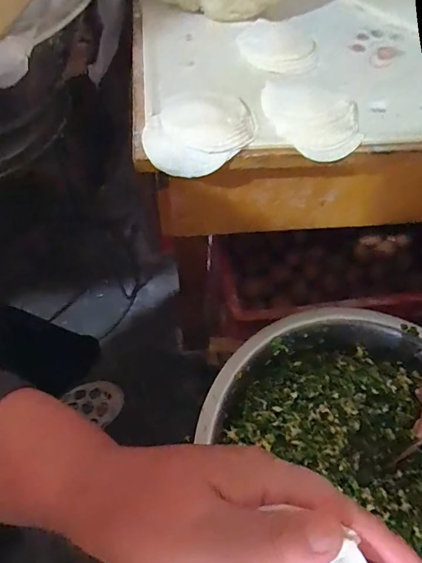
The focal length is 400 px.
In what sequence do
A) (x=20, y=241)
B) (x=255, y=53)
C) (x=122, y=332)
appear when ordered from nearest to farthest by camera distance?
(x=255, y=53), (x=122, y=332), (x=20, y=241)

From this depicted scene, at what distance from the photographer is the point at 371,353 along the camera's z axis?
497mm

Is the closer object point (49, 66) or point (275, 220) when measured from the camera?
point (49, 66)

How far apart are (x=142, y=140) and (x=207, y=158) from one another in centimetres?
6.0

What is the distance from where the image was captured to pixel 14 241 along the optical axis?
106.1cm

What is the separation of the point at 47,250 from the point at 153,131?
2.829 feet

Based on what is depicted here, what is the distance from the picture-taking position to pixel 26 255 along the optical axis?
110.6 centimetres

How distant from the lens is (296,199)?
0.449 m

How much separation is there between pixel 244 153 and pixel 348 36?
220mm

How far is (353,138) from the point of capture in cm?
35.6

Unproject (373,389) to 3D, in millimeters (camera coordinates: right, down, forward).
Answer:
(181, 121, 451)

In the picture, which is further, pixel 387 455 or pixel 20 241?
pixel 20 241

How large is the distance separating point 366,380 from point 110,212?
779 millimetres

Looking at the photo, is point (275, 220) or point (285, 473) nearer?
point (285, 473)

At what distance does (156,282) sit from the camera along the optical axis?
0.922m

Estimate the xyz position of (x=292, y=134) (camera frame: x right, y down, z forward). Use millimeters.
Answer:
(71, -130, 354)

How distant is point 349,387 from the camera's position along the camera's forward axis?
17.06 inches

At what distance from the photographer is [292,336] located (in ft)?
1.470

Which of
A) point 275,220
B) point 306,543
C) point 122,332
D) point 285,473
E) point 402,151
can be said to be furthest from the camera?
point 122,332

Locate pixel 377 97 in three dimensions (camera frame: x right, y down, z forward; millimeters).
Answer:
(161, -177, 389)

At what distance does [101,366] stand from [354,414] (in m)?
0.572

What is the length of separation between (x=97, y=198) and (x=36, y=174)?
14.6 centimetres

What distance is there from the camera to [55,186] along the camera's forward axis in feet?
3.272
